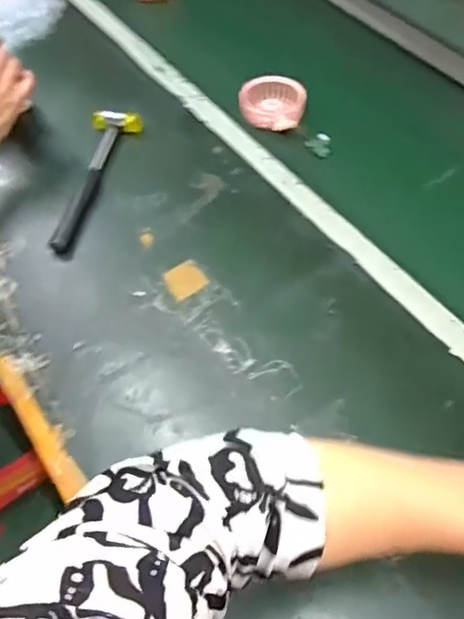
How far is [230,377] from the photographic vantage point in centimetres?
58.3

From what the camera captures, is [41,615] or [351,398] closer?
[41,615]

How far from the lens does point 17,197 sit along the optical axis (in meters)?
0.769

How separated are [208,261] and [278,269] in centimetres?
8.3

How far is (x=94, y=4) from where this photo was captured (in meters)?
0.989

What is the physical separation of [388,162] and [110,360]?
46.3 cm

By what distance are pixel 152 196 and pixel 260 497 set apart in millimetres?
505

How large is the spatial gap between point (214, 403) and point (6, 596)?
0.360 m

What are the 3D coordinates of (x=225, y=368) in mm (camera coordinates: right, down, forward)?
(-7, 64, 590)

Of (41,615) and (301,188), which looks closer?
(41,615)

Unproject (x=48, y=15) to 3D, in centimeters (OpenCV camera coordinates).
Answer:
(-28.6, -45.7, 93.6)

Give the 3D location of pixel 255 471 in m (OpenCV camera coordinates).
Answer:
(0.013, 0.092, 0.309)

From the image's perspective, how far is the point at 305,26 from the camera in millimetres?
991

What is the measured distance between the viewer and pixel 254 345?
604mm

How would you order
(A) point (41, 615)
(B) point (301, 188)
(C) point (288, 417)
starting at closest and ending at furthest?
(A) point (41, 615) → (C) point (288, 417) → (B) point (301, 188)

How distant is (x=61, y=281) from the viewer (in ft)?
2.199

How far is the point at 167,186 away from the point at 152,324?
20.4 cm

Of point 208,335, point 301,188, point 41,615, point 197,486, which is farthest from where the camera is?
point 301,188

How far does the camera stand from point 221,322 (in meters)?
0.622

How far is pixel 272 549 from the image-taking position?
30.5 centimetres

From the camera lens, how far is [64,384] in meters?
0.596

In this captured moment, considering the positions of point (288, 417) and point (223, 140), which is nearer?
point (288, 417)

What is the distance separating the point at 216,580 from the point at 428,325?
41.5cm
